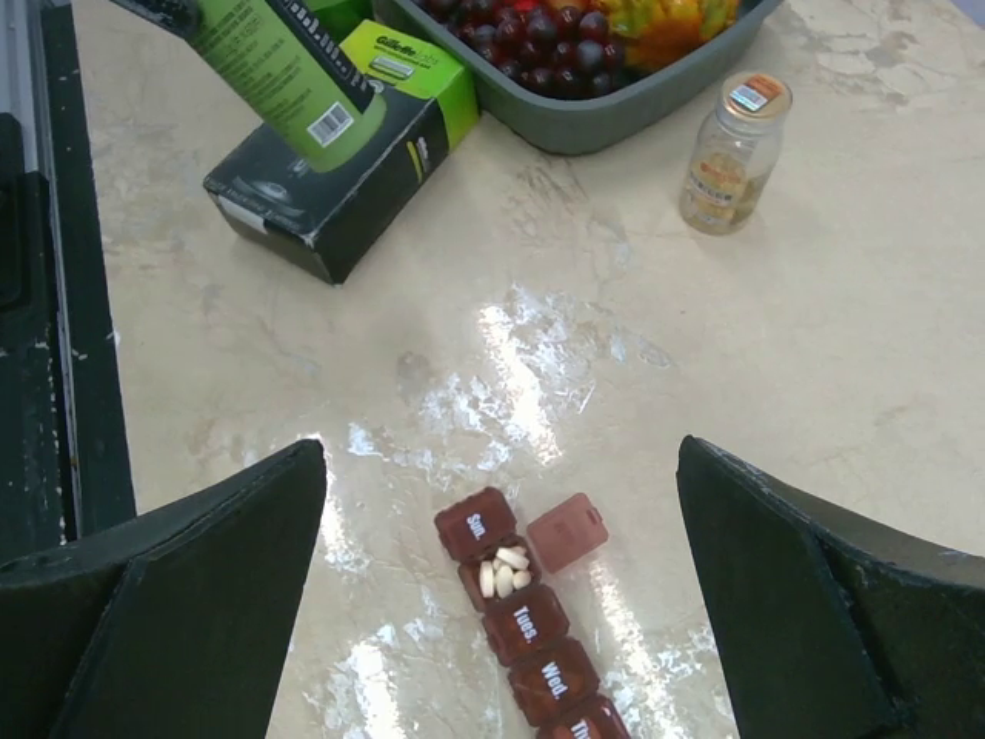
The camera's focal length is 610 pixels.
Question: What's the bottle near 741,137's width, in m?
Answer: 0.047 m

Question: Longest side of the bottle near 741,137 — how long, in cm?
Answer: 10.1 cm

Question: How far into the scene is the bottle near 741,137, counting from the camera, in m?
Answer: 0.341 m

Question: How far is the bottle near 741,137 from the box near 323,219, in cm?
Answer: 25.0 cm

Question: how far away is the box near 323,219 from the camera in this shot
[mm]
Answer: 373 mm

